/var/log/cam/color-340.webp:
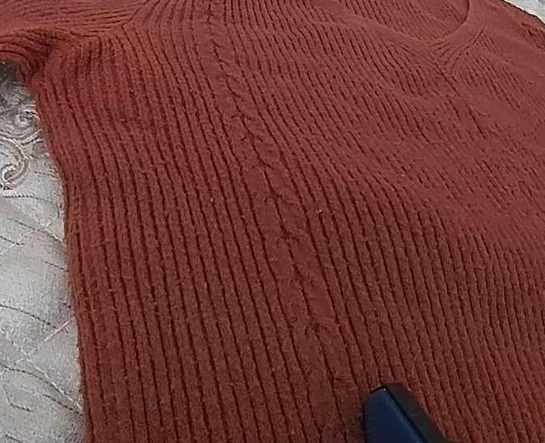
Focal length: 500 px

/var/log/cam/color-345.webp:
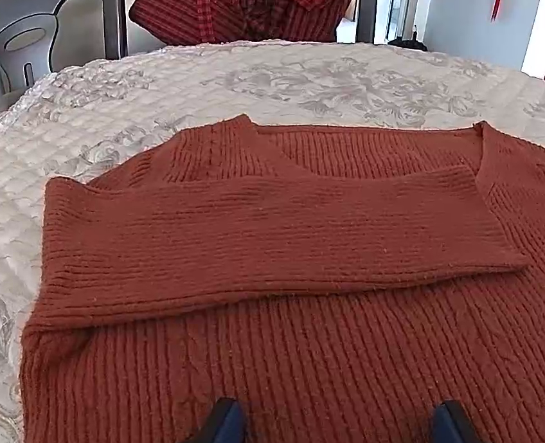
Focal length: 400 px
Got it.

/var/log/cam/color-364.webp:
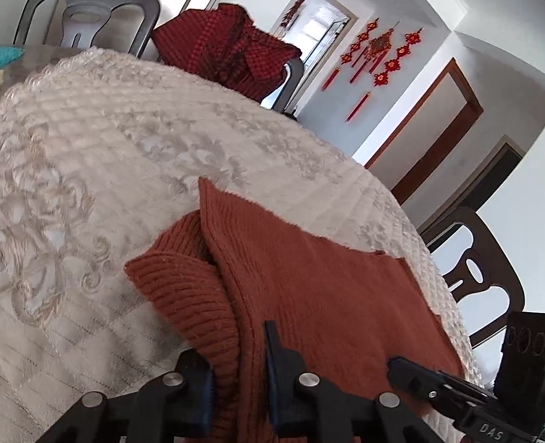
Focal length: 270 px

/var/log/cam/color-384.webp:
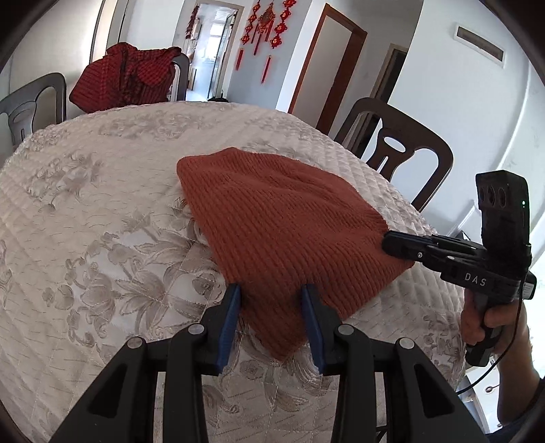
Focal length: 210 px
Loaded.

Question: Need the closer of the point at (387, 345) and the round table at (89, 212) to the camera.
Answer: The point at (387, 345)

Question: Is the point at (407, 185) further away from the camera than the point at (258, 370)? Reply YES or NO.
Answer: YES

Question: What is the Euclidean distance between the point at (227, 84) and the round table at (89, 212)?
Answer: Approx. 3.539 m

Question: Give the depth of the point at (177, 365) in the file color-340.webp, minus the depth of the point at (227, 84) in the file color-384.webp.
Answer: -2.587 m

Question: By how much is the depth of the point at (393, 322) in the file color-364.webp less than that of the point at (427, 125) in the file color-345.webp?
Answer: 0.088 m

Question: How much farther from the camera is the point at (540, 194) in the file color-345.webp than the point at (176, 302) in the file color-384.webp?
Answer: 0.084 m

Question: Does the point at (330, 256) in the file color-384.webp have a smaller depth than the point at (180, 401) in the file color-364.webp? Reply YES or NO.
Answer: NO

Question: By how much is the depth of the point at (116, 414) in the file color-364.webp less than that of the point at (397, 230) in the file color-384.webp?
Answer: 0.210 m

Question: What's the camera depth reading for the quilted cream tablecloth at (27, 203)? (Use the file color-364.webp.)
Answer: Approx. 0.112 m

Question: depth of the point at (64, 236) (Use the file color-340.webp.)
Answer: Approx. 0.125 m

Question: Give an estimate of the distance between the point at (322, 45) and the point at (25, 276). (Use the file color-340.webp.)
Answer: Approx. 0.158 m

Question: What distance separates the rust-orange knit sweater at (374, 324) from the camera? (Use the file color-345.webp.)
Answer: Approx. 0.132 m

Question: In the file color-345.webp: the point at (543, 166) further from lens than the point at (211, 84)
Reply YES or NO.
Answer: NO

